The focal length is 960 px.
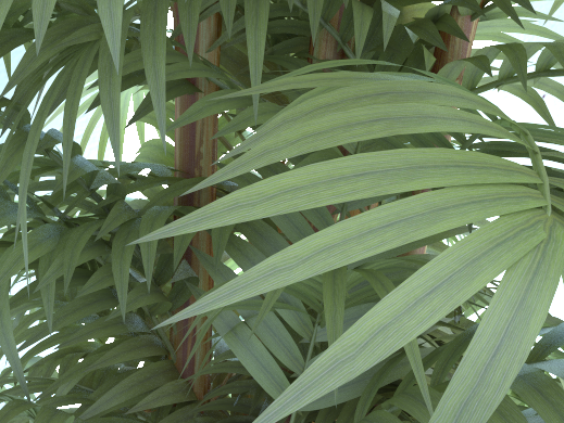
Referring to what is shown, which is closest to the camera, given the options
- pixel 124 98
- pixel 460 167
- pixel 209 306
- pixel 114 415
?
pixel 209 306

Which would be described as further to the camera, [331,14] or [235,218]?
[331,14]

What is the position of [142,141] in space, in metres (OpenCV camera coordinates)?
(-0.15, -0.07, 1.00)

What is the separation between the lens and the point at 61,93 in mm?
548

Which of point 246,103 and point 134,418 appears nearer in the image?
point 246,103

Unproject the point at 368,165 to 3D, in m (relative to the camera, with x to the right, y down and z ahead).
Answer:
(0.02, -0.01, 0.22)

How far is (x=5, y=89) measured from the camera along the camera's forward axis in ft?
1.50

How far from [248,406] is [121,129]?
1.45ft

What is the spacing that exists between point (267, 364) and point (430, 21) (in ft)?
0.69

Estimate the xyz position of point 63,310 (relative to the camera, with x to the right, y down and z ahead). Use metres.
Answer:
(-0.13, 0.06, 0.58)

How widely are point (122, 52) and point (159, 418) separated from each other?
0.28 m

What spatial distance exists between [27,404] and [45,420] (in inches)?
0.6

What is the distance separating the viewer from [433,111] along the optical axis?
0.83 feet

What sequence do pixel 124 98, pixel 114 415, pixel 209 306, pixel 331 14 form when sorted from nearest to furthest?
pixel 209 306 < pixel 331 14 < pixel 114 415 < pixel 124 98

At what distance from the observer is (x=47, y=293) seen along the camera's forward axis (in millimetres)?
503

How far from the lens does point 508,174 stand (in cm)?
24

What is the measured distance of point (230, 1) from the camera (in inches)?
17.7

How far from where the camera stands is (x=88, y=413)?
588 mm

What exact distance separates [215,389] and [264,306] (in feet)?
0.96

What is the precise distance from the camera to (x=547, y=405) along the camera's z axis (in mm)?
414

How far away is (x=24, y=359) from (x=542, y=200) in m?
0.47

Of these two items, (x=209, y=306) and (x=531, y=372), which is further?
(x=531, y=372)

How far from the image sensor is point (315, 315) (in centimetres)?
59
